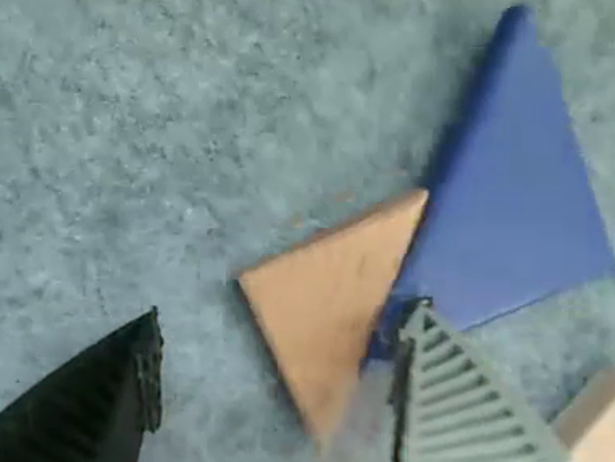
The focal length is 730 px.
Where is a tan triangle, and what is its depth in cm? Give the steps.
Pixel: (338, 301)
Edges: (242, 269), (377, 321)
Size in pixels = √((377 - 242)² + (321 - 269)²) = 145 px
Real size ≈ 2.5 cm
Distance from the camera = focal length · real size / size in pixels = 730 · 2.5 / 145 = 12.6 cm
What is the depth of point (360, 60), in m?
0.125
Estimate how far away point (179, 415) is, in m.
0.131
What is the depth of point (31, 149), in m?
0.124
